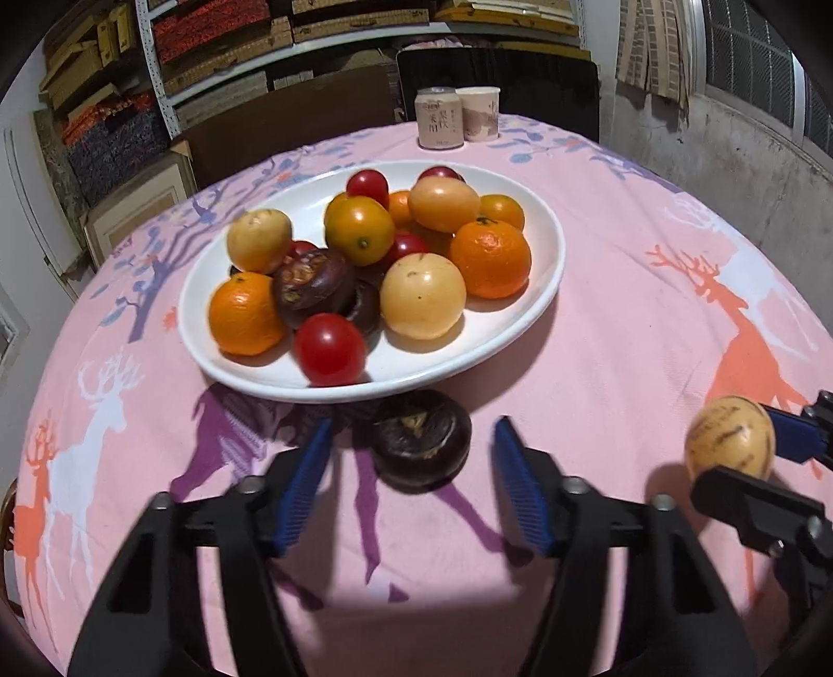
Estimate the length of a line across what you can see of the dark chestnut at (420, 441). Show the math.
Physical size ≈ 3.8 cm
Edges: (371, 441), (470, 441)
Size in the image = 470 - 371 = 99 px
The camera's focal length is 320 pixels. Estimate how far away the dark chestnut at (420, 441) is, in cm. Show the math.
Distance from the camera = focal length · physical size / size in the image = 320 · 3.8 / 99 = 12.3 cm
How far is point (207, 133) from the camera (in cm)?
84.9
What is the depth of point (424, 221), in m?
0.173
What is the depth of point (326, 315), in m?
0.123
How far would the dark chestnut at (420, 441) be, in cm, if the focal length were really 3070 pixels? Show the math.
Distance from the camera = focal length · physical size / size in the image = 3070 · 3.8 / 99 = 117.8 cm
